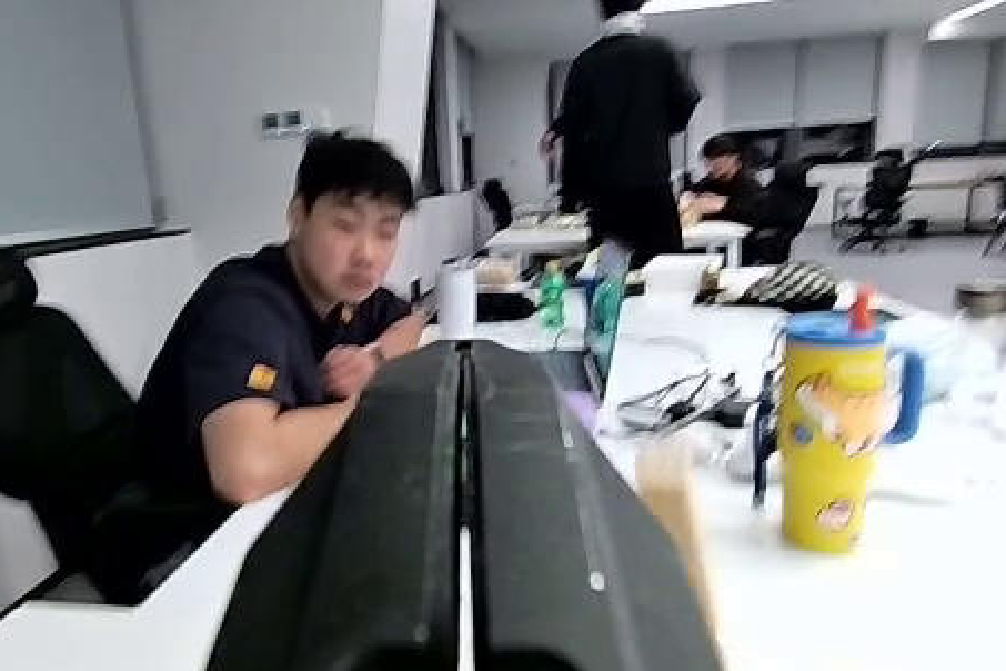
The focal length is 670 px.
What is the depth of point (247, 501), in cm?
78.3
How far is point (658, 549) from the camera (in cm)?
6.1
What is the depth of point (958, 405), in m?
0.890
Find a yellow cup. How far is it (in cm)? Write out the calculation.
Pixel: (831, 423)
Endpoints: (837, 551), (857, 331)
Apparent span = √((857 − 837)² + (551 − 331)²) = 221 px
Physical span ≈ 20.3 cm
Depth = focal length × physical span ÷ apparent span = 670 × 20.3 ÷ 221 = 61.5 cm
